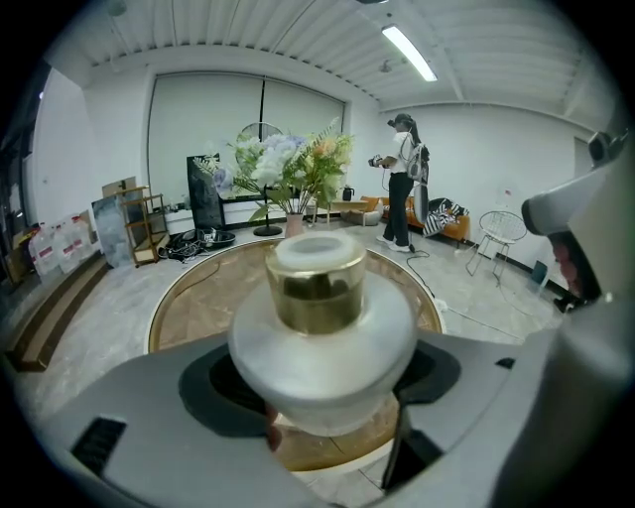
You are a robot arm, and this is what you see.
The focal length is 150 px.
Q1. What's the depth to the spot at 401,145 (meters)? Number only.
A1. 1.242

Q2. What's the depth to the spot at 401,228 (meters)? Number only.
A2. 1.606

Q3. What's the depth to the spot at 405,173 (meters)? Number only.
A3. 1.363

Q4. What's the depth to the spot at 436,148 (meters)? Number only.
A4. 2.167

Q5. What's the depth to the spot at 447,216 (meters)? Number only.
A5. 1.948

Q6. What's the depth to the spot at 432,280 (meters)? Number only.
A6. 1.120

